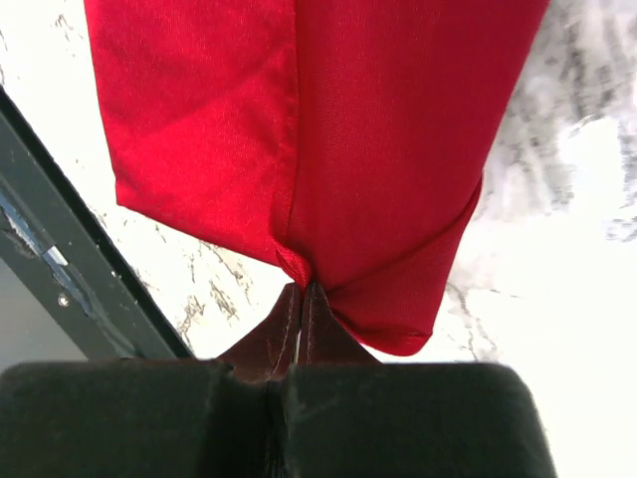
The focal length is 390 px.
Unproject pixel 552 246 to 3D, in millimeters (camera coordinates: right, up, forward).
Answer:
(84, -2, 140)

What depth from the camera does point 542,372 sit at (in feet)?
0.56

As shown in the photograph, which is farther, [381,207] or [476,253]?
[476,253]

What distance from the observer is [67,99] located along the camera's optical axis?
7.68 inches

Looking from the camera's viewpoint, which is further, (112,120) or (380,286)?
(112,120)

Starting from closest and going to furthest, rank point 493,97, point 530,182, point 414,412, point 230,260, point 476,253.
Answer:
point 414,412 < point 493,97 < point 530,182 < point 476,253 < point 230,260

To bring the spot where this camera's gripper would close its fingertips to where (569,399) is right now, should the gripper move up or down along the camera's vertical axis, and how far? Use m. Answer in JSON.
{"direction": "down", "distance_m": 0.052}

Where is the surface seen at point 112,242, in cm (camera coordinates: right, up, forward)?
(-13.4, -0.1, 25.0)

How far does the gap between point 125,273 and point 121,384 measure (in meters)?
0.26

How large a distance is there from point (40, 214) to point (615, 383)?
1.118 ft

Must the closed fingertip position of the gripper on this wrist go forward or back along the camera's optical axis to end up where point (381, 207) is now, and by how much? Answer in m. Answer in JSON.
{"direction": "back", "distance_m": 0.021}

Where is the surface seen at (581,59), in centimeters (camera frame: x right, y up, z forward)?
(7.3, 5.1, 10.9)

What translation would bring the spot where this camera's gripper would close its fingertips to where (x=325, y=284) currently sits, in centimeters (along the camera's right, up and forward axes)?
(0.8, 0.4, -0.4)

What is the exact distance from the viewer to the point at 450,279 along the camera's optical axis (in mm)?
165

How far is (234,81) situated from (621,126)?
0.13 meters

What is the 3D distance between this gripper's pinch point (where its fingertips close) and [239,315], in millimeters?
101

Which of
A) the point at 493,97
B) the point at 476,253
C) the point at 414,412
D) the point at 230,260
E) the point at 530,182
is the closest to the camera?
the point at 414,412

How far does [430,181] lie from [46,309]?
0.35 meters

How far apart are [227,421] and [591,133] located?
0.13 m

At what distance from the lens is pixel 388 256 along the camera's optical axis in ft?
0.44

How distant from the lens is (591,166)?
122 mm

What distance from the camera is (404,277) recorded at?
0.14 metres

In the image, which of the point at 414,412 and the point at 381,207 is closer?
the point at 414,412

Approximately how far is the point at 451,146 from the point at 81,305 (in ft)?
1.01

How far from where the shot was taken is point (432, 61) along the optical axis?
0.11 metres

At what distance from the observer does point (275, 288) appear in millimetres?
211

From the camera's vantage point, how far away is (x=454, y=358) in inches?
7.41
